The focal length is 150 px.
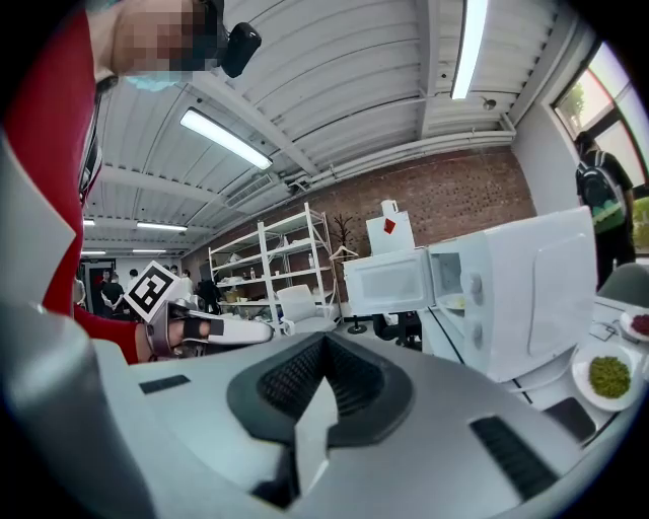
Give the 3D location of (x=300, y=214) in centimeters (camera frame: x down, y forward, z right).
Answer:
(-59.9, 212.4, -33.2)

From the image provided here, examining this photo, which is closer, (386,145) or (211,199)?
(386,145)

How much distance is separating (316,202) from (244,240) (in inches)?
62.45

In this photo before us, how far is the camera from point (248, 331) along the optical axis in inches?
5.87

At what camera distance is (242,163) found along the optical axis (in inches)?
78.77

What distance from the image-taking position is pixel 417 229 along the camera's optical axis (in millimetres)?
2053

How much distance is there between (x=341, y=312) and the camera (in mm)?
2328

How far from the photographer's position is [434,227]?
1.942 meters

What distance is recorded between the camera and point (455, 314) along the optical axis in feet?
1.028

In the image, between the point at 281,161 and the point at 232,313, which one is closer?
the point at 281,161

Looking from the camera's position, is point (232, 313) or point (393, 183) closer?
point (393, 183)

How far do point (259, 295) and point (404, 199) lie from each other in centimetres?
313.8

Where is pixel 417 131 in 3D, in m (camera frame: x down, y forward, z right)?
(-1.914, 1.721, 1.429)

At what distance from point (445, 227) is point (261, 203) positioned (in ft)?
10.917

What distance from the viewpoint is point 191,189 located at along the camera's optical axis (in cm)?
208.0

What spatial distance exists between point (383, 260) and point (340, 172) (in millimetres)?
2204

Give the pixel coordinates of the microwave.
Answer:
[517, 284]

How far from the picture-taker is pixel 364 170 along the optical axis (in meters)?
2.254
